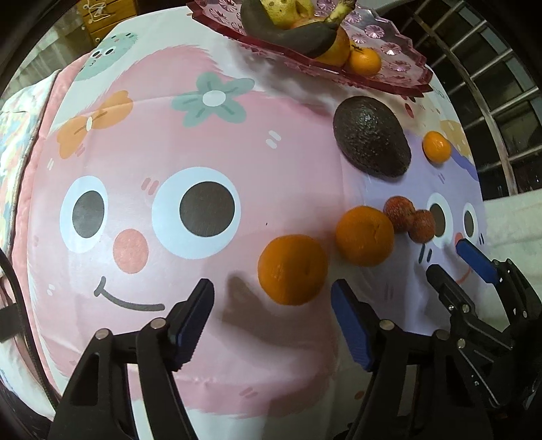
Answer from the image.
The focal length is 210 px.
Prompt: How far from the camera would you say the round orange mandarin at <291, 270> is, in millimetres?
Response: 117

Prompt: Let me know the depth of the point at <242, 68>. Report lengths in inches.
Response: 6.5

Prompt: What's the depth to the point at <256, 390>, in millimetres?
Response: 137

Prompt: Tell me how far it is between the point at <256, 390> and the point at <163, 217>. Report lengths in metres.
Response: 0.159

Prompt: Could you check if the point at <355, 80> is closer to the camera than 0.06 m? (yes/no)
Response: no

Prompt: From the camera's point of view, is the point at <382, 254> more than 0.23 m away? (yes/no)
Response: no

